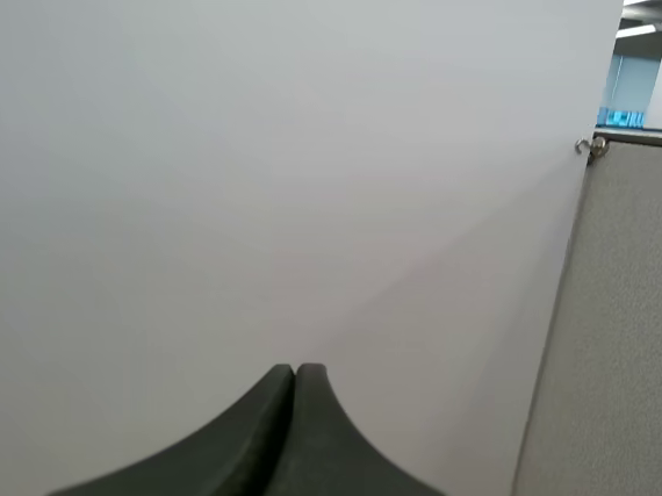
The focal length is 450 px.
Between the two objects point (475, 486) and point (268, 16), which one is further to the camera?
point (475, 486)

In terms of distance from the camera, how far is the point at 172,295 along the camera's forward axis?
0.449m

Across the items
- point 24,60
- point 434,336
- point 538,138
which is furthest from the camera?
point 434,336

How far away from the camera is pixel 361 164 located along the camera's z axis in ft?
1.452

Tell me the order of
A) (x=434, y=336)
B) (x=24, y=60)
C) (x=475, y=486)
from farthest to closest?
(x=475, y=486), (x=434, y=336), (x=24, y=60)

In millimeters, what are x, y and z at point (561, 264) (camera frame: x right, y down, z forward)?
(280, 20, 534)

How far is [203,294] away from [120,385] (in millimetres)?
133

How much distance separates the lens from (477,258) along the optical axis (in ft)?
1.664

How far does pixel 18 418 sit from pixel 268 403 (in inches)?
19.68

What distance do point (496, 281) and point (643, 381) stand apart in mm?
177

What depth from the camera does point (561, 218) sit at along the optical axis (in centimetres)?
51.3

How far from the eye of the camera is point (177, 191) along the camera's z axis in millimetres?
416

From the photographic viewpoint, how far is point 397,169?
452 mm

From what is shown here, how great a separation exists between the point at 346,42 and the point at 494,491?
64.1 cm

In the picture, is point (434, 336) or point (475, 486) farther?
point (475, 486)

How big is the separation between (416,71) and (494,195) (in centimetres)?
15.8

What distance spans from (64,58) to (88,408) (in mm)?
336

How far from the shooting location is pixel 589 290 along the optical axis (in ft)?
1.645

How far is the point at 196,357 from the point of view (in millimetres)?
476

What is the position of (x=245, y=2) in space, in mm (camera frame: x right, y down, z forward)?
(-70, -202, 377)

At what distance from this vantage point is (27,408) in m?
0.457

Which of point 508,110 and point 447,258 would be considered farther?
point 447,258

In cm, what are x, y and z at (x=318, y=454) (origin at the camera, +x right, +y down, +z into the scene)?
(-0.2, 3.0, 6.5)
